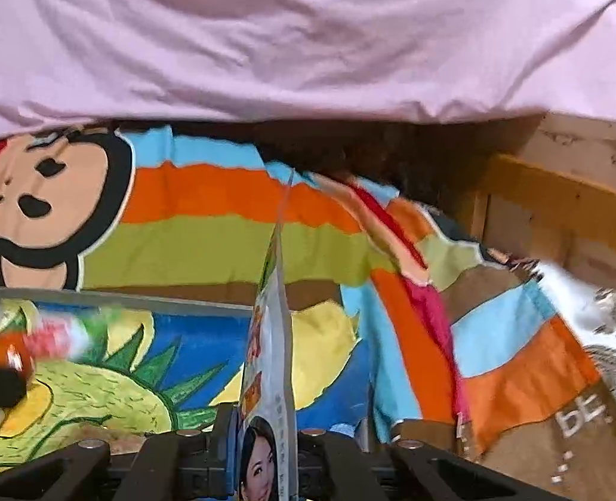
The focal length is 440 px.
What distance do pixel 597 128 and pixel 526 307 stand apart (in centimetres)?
24.0

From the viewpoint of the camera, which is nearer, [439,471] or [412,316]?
[439,471]

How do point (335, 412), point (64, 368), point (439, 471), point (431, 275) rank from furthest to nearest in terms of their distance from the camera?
point (431, 275) > point (64, 368) > point (335, 412) > point (439, 471)

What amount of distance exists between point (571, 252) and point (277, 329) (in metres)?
0.433

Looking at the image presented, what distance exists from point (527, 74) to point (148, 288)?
1.697ft

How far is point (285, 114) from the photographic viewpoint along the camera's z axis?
562 mm

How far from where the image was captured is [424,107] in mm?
537

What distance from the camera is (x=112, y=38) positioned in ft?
1.905

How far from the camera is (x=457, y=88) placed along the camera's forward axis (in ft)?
1.716

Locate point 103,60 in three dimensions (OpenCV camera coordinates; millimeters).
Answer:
(-296, -298, 583)

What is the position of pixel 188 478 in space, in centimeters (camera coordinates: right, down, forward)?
(-2.5, 4.9, 8.5)

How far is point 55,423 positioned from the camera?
0.273 metres

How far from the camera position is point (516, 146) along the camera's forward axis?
1.783 feet

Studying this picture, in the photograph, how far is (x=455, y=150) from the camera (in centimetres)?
67.5

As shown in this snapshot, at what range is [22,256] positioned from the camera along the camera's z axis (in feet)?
1.374

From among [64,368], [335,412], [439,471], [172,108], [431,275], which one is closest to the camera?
[439,471]

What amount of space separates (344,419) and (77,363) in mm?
230

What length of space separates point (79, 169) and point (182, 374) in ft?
1.068

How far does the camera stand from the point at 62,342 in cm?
35.5

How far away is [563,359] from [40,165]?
0.592m

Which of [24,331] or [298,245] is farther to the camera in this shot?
[298,245]

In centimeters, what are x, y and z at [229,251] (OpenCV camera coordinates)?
(-7.9, 0.0, 44.9)

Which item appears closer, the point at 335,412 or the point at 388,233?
the point at 335,412
